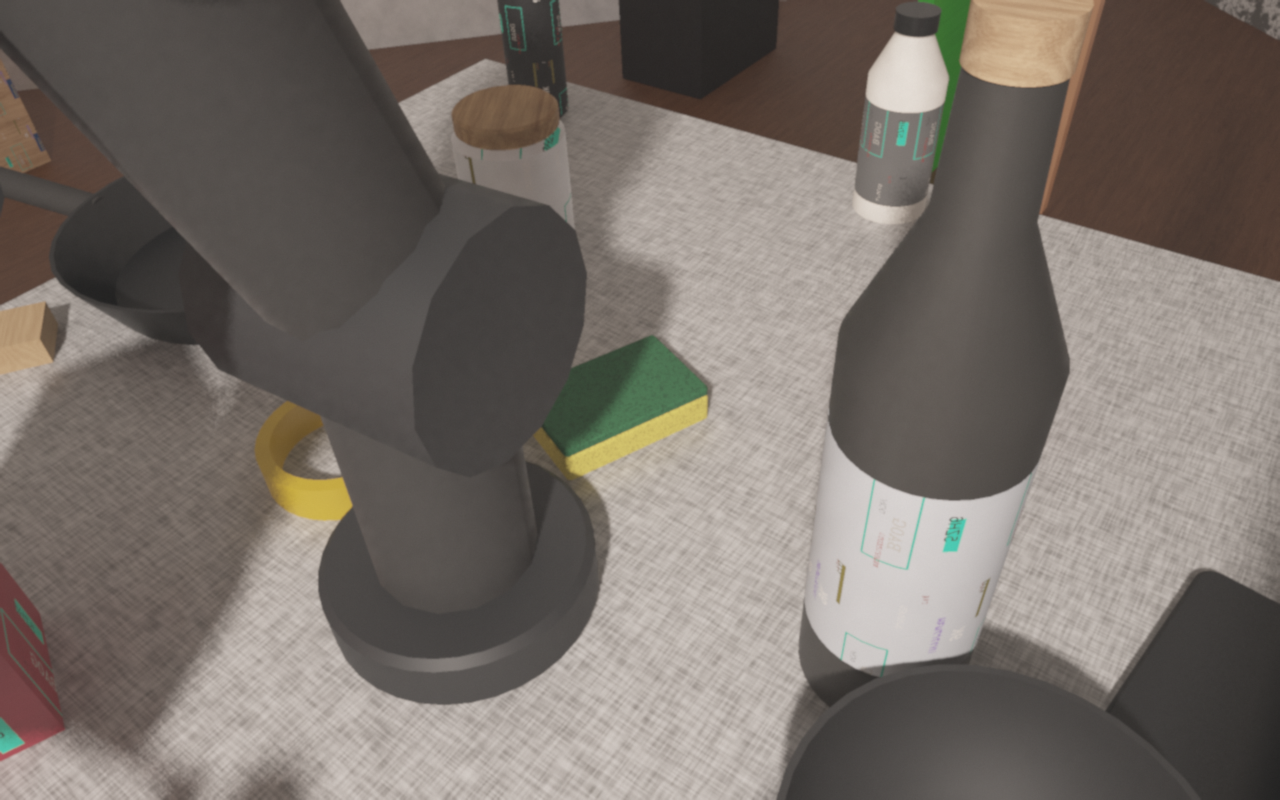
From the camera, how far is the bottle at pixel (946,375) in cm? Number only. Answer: 29.3
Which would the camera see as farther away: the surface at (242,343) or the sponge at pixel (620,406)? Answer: sponge at pixel (620,406)
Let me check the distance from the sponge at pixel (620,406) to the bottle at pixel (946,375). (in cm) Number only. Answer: 27.4
